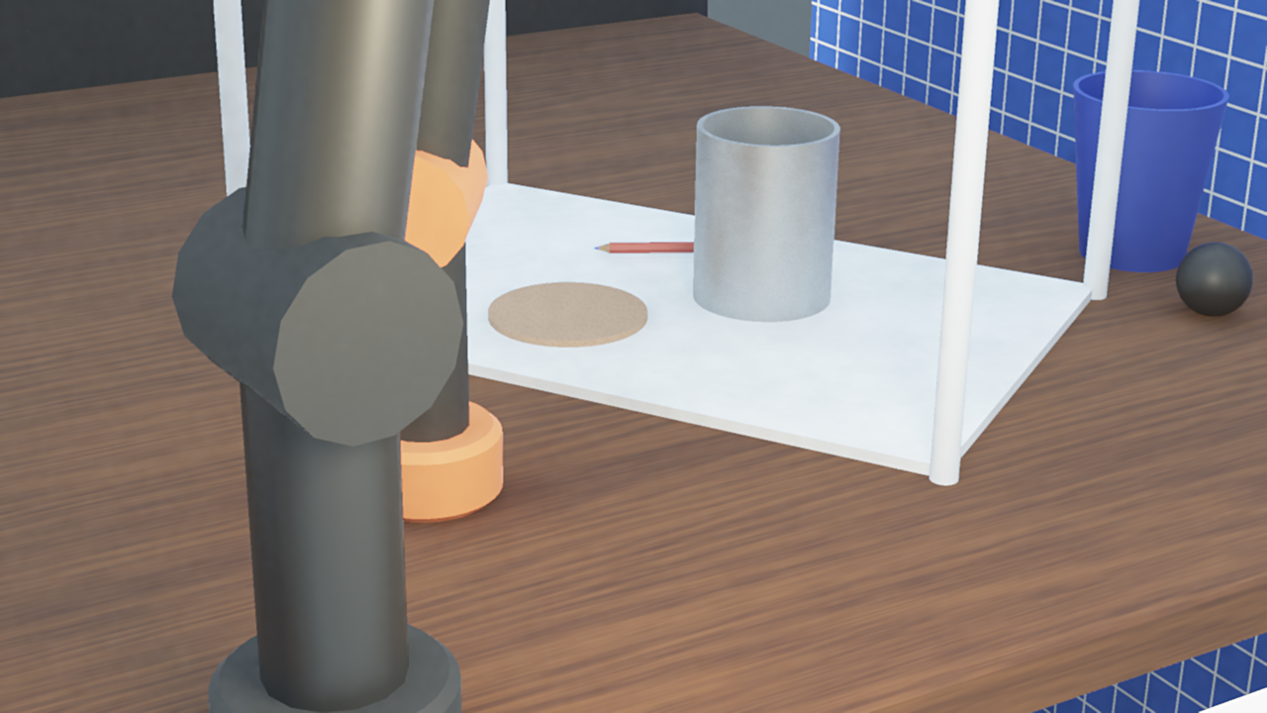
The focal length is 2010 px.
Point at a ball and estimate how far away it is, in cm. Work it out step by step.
Pixel: (1214, 279)
Endpoints: (1176, 279), (1252, 279)
Size in the image = 1252 - 1176 = 76 px
Physical size ~ 4.2 cm
Depth = focal length * physical size / size in the image = 2010 * 4.2 / 76 = 111.1 cm
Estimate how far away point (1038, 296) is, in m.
1.173
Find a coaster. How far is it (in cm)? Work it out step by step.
Pixel: (567, 314)
Endpoints: (488, 314), (647, 314)
Size in the image = 647 - 488 = 159 px
Physical size ~ 8.9 cm
Depth = focal length * physical size / size in the image = 2010 * 8.9 / 159 = 112.5 cm
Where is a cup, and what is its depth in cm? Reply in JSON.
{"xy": [1150, 163], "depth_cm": 119.4}
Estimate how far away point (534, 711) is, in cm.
77.5
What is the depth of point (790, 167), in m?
1.096
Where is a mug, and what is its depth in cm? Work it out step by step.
Pixel: (764, 213)
Endpoints: (695, 211), (834, 216)
Size in the image = sqrt((834 - 695)**2 + (216 - 211)**2) = 139 px
Physical size ~ 7.8 cm
Depth = focal length * physical size / size in the image = 2010 * 7.8 / 139 = 112.8 cm
